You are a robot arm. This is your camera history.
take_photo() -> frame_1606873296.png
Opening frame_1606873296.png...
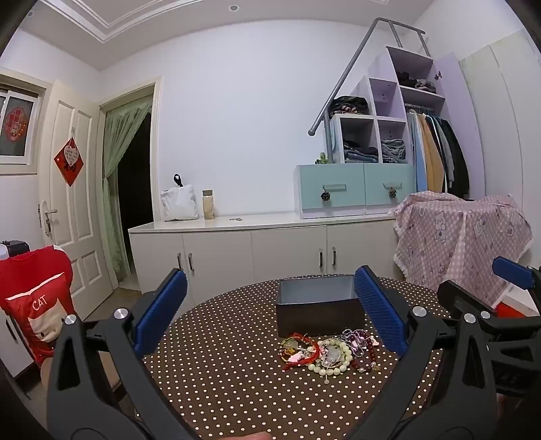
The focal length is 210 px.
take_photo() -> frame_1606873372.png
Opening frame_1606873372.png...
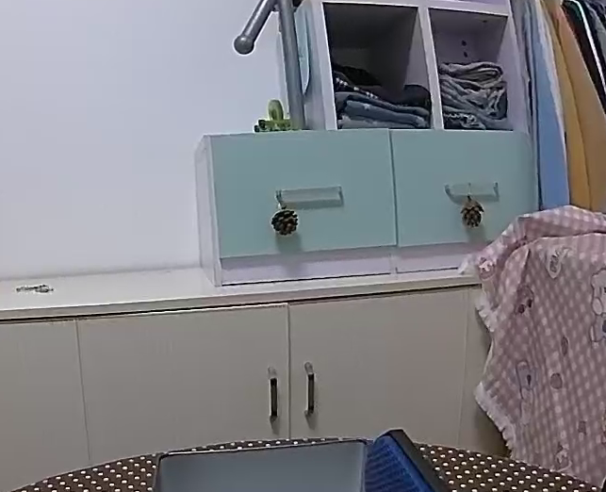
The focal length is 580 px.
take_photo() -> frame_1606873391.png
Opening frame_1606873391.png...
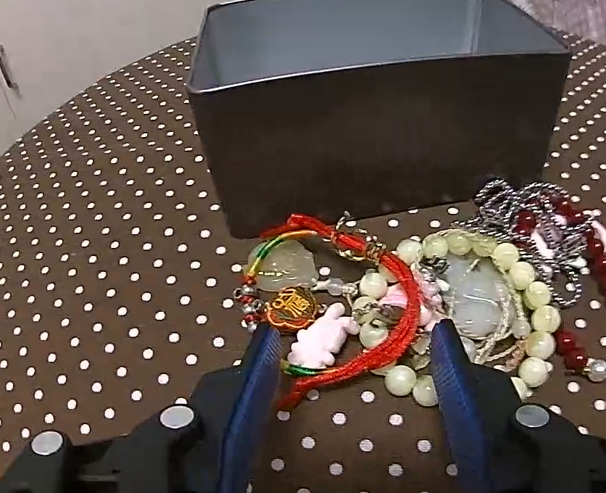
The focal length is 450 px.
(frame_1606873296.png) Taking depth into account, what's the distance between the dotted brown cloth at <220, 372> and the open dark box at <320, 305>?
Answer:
173 mm.
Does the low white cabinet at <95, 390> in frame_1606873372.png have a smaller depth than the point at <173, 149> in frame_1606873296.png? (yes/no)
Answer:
Yes.
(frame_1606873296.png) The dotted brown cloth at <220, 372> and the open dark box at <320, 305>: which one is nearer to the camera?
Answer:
The dotted brown cloth.
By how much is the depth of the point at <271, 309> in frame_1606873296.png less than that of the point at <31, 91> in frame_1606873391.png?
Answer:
391 mm.
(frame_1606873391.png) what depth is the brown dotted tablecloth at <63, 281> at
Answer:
176 mm.
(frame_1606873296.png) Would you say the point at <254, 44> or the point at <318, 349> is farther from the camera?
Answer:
The point at <254, 44>.
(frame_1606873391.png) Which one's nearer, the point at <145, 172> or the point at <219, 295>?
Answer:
The point at <219, 295>.
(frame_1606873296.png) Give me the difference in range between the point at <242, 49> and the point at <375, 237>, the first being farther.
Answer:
356 mm.
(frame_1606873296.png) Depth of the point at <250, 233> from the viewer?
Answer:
1018 mm.
